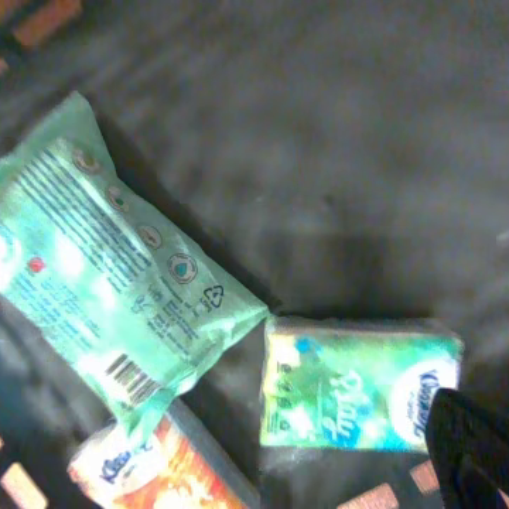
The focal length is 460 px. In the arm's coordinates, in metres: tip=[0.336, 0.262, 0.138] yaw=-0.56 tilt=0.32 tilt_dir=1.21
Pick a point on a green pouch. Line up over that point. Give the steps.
Green pouch: pixel (137, 308)
Spot straight below the gripper: (217, 299)
Gap right in the image ≈ -0.032 m
Gap up in the image ≈ -0.001 m
Image right, in the arm's axes = (cos(yaw), sin(yaw)) = (cos(-0.56), sin(-0.56)) = (0.847, -0.531)
Image up, in the arm's axes = (-sin(yaw), cos(yaw)) = (0.531, 0.847)
Move = gap right × image right + gap up × image up = -0.032 × (0.847, -0.531) + (-0.001) × (0.531, 0.847) = (-0.028, 0.016) m
Target = tip + move = (0.336, 0.262) + (-0.028, 0.016) = (0.308, 0.278) m
Length of the move = √((-0.028)² + 0.016²) = 0.032 m
Lined up before the move (within 0.02 m)? 0.032 ≥ 0.02, so no
